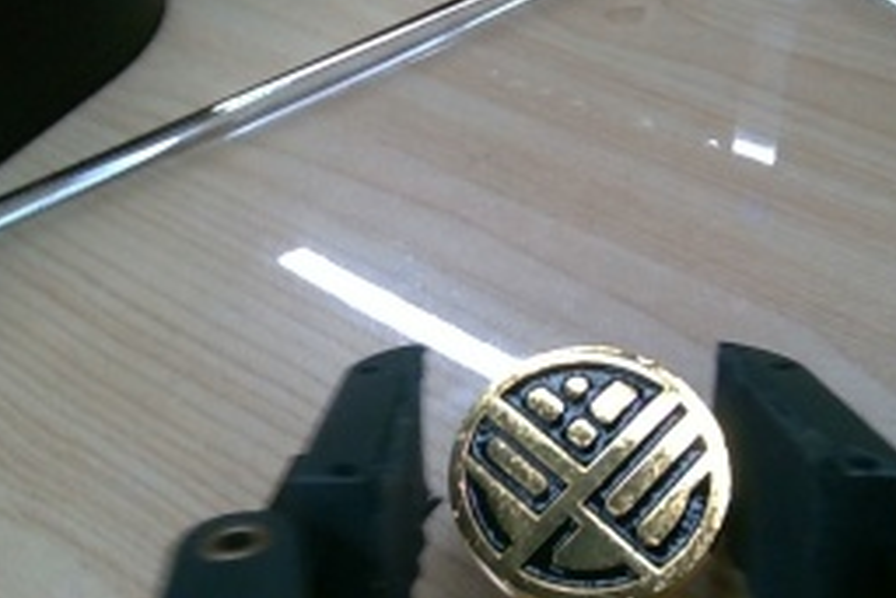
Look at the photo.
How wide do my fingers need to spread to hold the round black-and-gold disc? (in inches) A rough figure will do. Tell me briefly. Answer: From the image, the width of the round black-and-gold disc is estimated at 1 inch.
